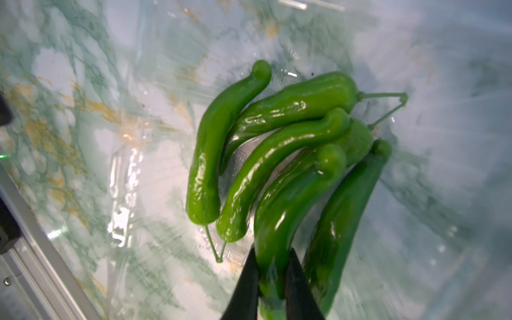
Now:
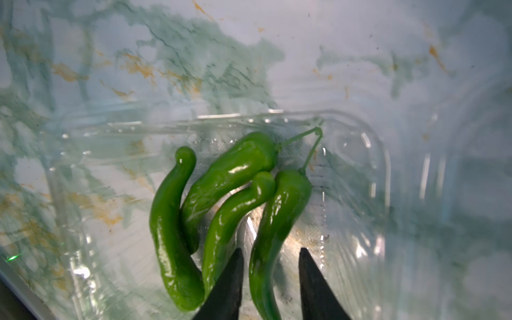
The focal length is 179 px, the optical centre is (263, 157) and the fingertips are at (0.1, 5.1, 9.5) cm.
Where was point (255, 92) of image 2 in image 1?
[336, 50]
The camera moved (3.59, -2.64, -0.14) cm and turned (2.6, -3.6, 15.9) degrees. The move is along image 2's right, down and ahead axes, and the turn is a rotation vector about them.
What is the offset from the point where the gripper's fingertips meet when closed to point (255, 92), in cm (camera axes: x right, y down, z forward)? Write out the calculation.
In image 1: (336, 50)
Lens distortion: small
Without the rotation = (336, 50) rotated by (-2.6, 3.6, -15.9) degrees = (316, 41)
Shift in x = 316 - 255 = 61 px
Pixels from centre = 316 - 263 = 53 px
Depth = (focal length * move right - pixels from centre * move ahead) / shift = (179 * 3.59 - 53 * (-0.14)) / 61 = (642.61 - (-7.42)) / 61 = 650.03 / 61 = 10.7 cm
Right of the camera ~ -0.5 cm
Down from the camera ~ -3.6 cm
From the fingertips = (right, down, depth) - fingertips = (-0.5, -3.6, 10.7) - (0.1, 5.1, 9.5) = (-0.6, -8.7, 1.2) cm
Between the fingers? no
